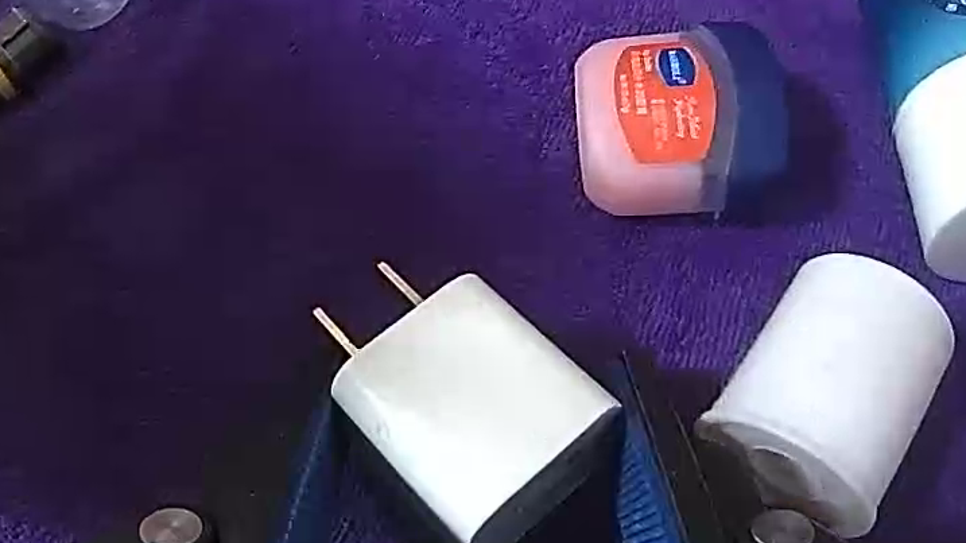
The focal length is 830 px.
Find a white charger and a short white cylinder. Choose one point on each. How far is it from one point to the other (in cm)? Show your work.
White charger: at (487, 422), depth ~ 9.9 cm
Short white cylinder: at (823, 403), depth ~ 9.7 cm
Difference across the image ~ 4.3 cm
Depth difference = 9.9 - 9.7 = 0.2 cm
Distance = sqrt(difference across the image**2 + depth difference**2) = sqrt(4.3**2 + 0.2**2) = 4.3 cm
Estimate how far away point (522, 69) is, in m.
0.17
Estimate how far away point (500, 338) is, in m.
0.11
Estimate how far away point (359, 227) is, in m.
0.15
